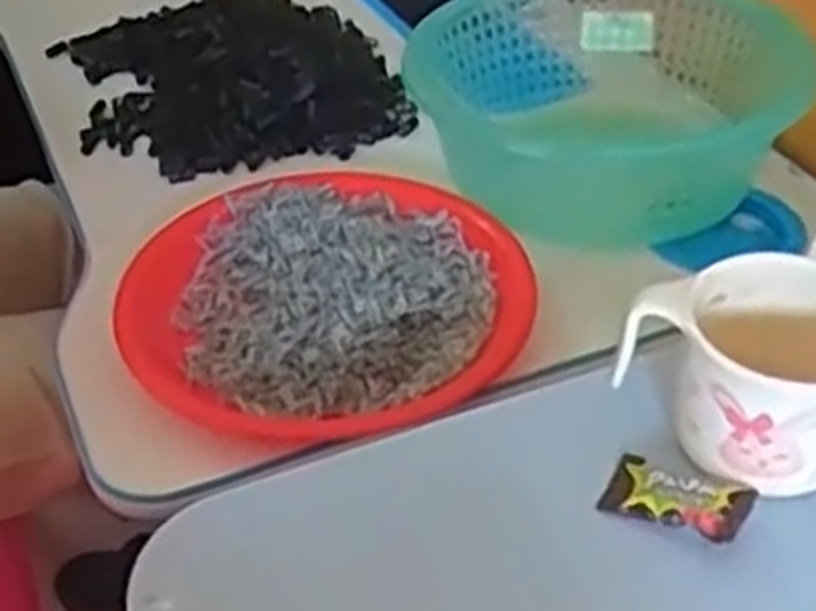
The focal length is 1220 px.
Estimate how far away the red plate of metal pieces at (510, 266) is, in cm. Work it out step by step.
Endpoints: (111, 331), (535, 280)
Real span: about 24.1 cm
Span in the image = sqrt((535 - 111)^2 + (331 - 280)^2) = 427 px
Depth = focal length * real span / span in the image = 1220 * 24.1 / 427 = 68.9 cm
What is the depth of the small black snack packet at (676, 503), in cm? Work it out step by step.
Endpoints: (609, 480), (745, 521)
Real span: about 5.6 cm
Span in the image = sqrt((745 - 609)^2 + (521 - 480)^2) = 142 px
Depth = focal length * real span / span in the image = 1220 * 5.6 / 142 = 48.1 cm
